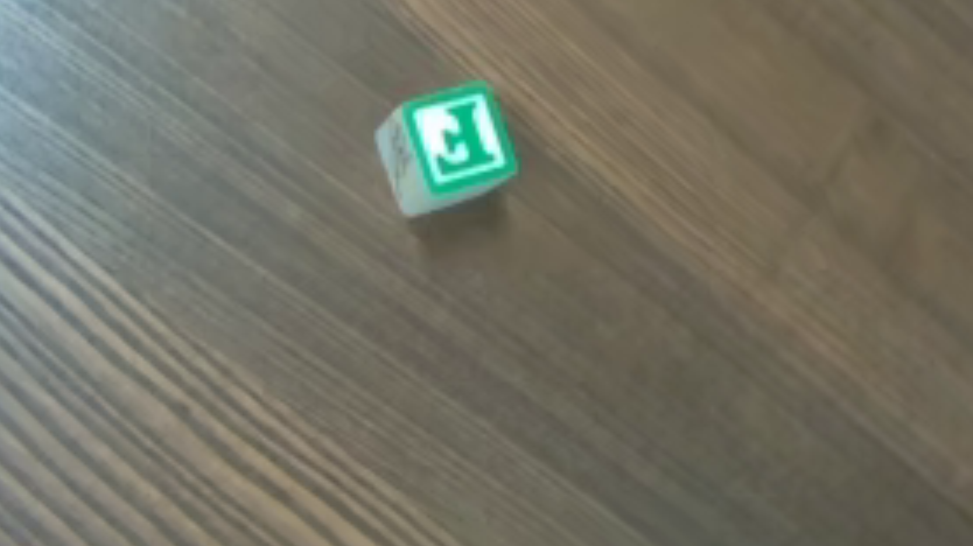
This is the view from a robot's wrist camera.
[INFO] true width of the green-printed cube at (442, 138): 0.038 meters
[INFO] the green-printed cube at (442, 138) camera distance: 0.332 meters
